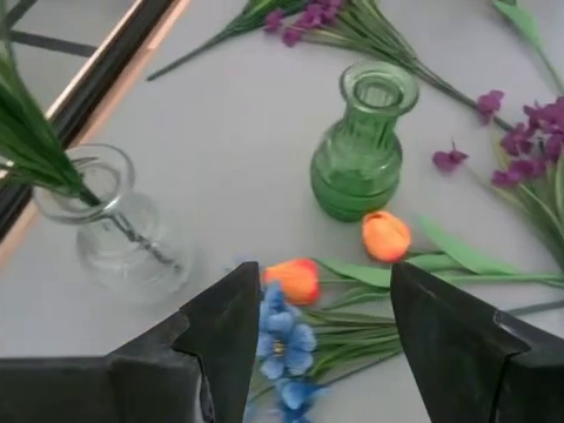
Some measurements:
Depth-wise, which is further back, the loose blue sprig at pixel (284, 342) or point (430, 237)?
point (430, 237)
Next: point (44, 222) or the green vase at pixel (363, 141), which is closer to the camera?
green vase at pixel (363, 141)
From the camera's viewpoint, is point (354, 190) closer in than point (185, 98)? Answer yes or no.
yes
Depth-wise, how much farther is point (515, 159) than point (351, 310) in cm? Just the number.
6.6
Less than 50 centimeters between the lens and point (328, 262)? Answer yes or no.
yes
